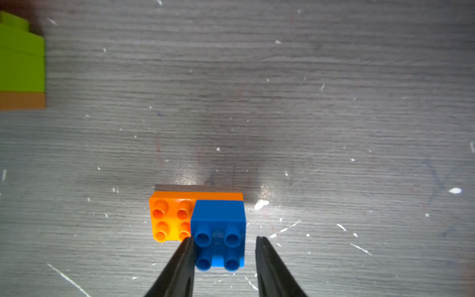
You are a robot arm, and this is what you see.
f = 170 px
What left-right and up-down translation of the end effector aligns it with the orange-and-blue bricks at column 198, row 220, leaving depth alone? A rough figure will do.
left: 2 centimeters; up: 2 centimeters
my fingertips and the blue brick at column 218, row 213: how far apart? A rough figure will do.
roughly 2 centimeters
